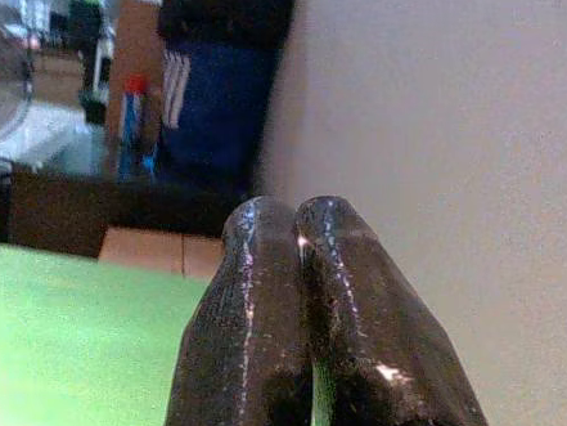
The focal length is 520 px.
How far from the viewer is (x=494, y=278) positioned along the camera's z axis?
373 millimetres

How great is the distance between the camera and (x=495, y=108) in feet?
1.296

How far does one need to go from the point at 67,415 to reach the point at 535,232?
1.273 feet

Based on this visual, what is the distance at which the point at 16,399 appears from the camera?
43.5 cm

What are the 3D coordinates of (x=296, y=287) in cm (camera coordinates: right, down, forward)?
(0.2, 1.0, 7.1)

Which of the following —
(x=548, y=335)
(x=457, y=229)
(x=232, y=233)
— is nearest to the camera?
(x=232, y=233)

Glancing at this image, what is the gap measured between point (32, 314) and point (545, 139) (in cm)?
50.8

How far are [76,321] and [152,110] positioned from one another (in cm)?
86.7

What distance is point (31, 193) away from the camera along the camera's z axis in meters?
0.996

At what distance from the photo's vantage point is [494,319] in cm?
36.8

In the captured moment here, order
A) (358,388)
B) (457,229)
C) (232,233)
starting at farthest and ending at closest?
1. (457,229)
2. (232,233)
3. (358,388)

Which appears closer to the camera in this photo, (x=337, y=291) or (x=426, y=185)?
(x=337, y=291)

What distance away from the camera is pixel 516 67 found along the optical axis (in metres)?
0.377

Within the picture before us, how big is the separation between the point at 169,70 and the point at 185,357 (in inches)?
49.65

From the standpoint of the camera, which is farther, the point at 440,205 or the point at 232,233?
the point at 440,205

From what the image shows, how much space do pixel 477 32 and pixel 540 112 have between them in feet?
0.386

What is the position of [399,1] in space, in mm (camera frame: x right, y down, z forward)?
(133, -243, 596)

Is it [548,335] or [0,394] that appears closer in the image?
[548,335]

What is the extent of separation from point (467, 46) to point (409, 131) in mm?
108

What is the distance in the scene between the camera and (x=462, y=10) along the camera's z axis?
459 mm

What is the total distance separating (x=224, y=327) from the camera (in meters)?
0.063

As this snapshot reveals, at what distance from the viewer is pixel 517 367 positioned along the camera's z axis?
341 millimetres

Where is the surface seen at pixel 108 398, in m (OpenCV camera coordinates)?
(-0.157, 0.166, 0.464)
